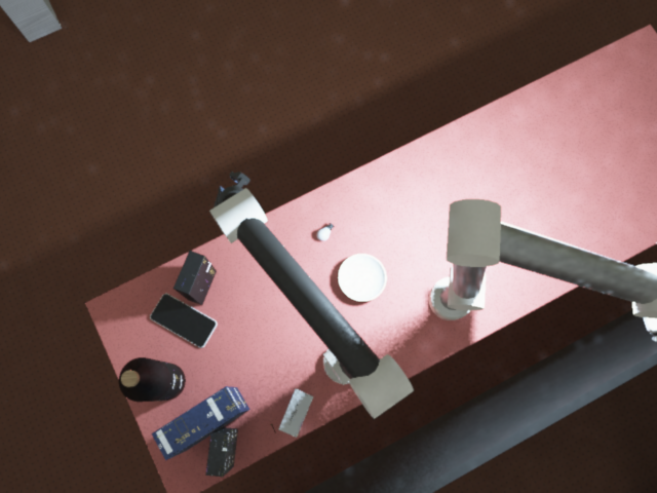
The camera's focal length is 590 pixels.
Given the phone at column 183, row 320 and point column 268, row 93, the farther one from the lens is point column 268, row 93.
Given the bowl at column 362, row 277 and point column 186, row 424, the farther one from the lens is the bowl at column 362, row 277.
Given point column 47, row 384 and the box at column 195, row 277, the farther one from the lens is point column 47, row 384.
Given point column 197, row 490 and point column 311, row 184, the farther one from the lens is point column 311, row 184.
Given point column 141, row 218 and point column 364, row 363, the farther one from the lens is point column 141, row 218.
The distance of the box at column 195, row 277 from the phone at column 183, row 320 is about 0.2 m.
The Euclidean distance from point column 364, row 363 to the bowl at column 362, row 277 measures 0.5 m.
